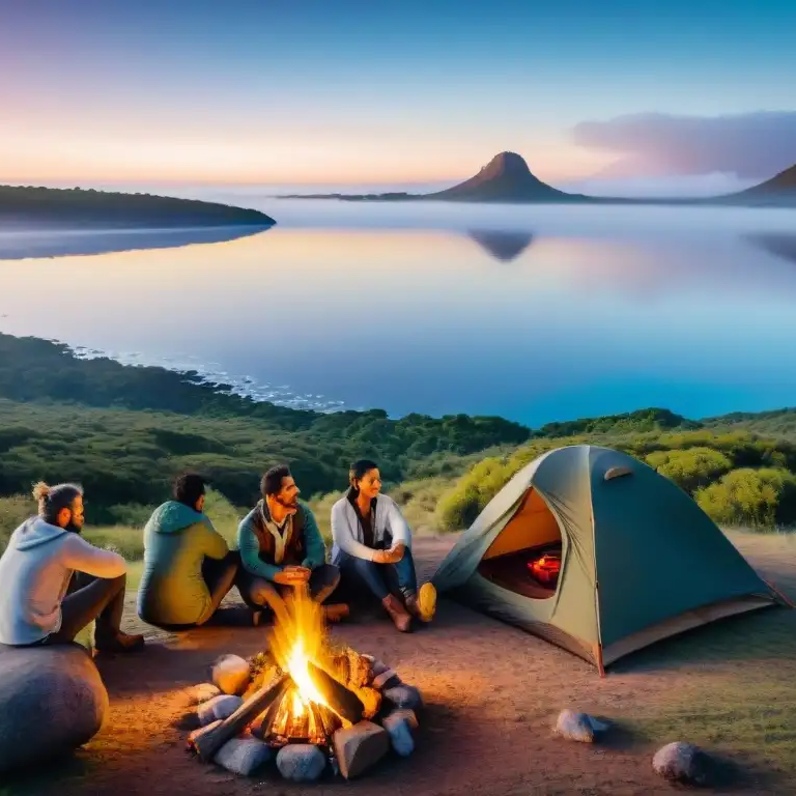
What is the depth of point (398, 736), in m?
5.707
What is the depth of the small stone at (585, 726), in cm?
592.2
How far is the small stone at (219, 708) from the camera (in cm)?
600.0
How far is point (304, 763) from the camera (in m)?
5.383
